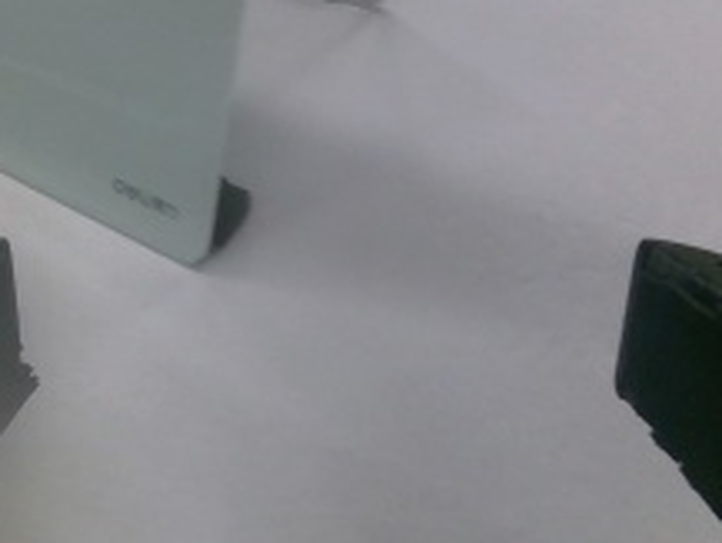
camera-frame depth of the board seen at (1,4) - 182 mm
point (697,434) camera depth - 90 mm
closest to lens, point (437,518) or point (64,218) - point (437,518)
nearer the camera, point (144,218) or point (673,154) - point (144,218)
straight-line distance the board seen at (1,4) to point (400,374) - 144 mm
